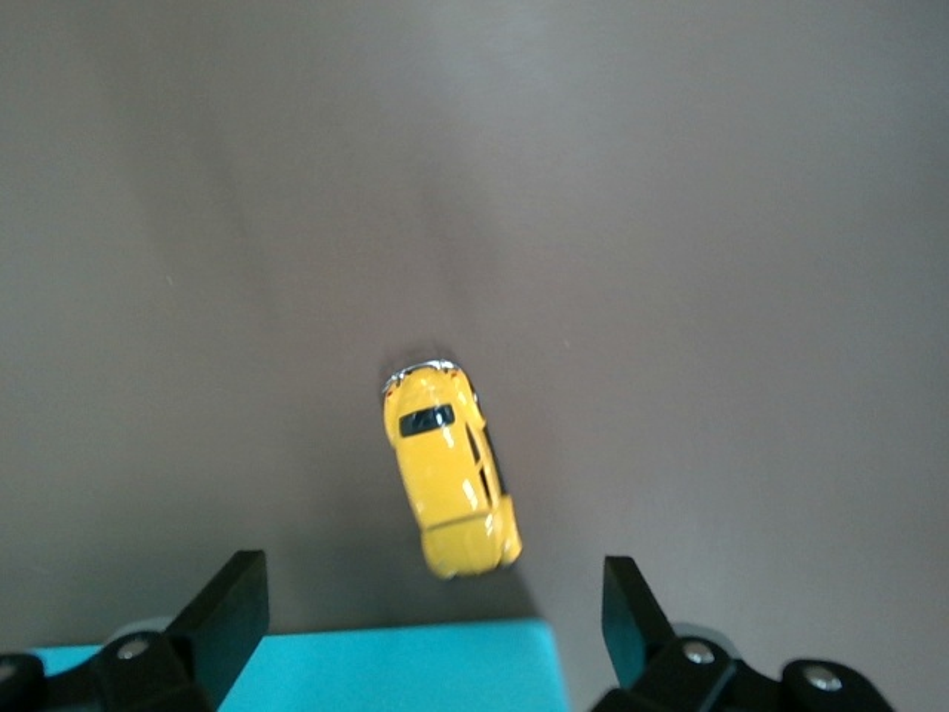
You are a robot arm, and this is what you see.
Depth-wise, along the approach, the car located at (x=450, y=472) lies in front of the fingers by 9.8 centimeters.
